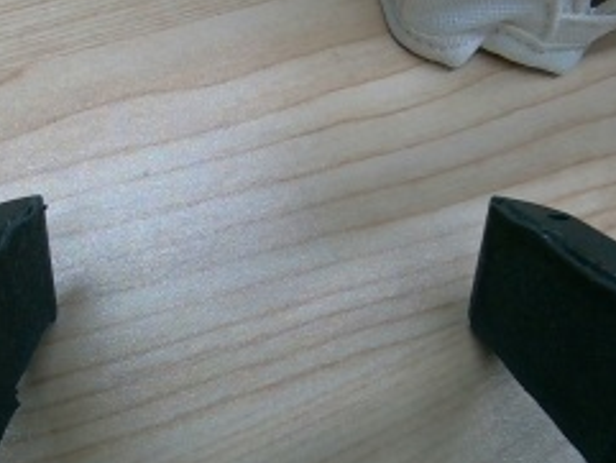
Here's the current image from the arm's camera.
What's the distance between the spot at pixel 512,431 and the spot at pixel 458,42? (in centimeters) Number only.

8.2

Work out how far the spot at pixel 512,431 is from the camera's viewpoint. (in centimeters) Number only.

9.8

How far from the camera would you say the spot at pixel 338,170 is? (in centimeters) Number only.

11.5

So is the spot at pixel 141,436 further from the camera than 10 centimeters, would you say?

no

